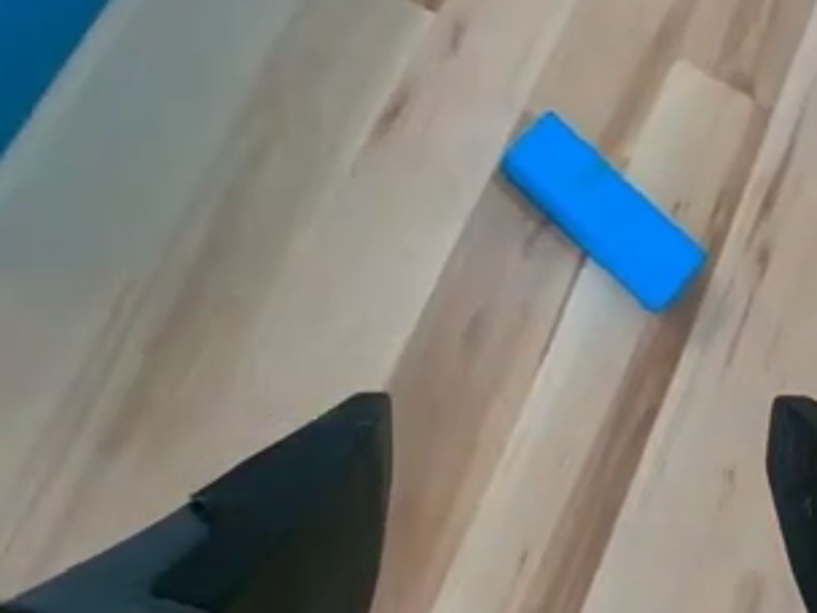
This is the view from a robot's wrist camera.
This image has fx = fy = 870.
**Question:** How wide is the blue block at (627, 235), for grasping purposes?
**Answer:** 27 mm.

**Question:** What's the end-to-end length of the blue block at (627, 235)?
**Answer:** 76 mm.

